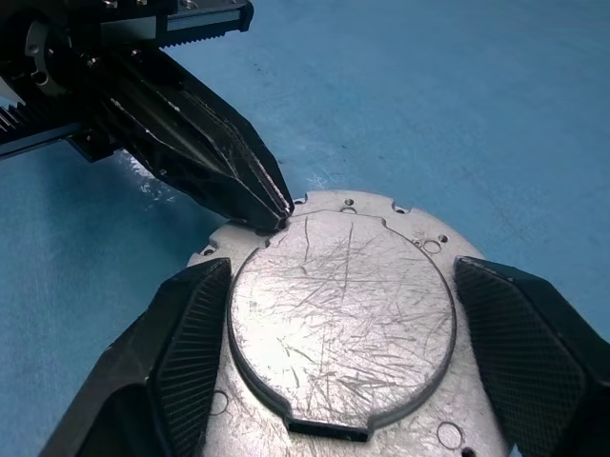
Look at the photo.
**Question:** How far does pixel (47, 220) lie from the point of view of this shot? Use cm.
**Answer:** The camera is 16.7 cm from pixel (47, 220).

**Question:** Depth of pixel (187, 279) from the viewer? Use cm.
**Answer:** It's 8.3 cm away.

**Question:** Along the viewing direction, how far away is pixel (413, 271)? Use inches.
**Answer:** Somewhere near 3.9 in.

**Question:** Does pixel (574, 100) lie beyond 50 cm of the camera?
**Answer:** No

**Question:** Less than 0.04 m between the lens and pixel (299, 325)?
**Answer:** No

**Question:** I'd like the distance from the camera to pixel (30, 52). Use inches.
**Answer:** 4.5 in or so.

